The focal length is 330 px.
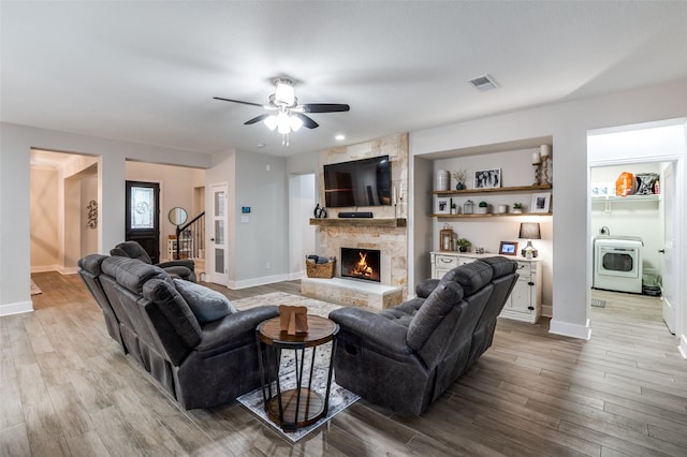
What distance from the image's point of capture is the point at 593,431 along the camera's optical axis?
6.81ft

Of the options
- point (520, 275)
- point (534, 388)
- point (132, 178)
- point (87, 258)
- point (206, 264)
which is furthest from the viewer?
point (132, 178)

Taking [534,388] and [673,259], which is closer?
[534,388]

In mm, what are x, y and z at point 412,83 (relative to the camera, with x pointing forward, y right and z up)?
(3312, 704, 1478)

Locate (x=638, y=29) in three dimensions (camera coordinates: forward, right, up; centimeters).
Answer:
(238, 215, 145)

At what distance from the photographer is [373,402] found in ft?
7.74

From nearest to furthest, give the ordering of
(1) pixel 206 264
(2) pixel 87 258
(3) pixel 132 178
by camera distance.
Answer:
(2) pixel 87 258 < (1) pixel 206 264 < (3) pixel 132 178

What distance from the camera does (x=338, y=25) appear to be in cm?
233

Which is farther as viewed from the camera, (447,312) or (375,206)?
(375,206)

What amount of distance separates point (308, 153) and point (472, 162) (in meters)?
3.30

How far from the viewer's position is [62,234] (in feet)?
27.1

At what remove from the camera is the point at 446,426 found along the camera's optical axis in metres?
2.12

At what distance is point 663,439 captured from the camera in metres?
2.02

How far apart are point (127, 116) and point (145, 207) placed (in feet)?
17.7

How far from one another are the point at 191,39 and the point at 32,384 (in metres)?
3.05

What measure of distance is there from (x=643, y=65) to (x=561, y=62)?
2.47 feet

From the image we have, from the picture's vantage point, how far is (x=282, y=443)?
1.94 m

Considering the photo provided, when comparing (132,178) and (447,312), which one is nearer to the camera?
(447,312)

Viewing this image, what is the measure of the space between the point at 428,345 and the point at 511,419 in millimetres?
818

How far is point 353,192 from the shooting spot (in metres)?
5.93

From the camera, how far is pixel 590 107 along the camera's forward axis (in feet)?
12.1

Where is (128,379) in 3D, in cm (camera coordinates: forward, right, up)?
(274, -181, -127)

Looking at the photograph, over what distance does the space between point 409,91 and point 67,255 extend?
920 centimetres
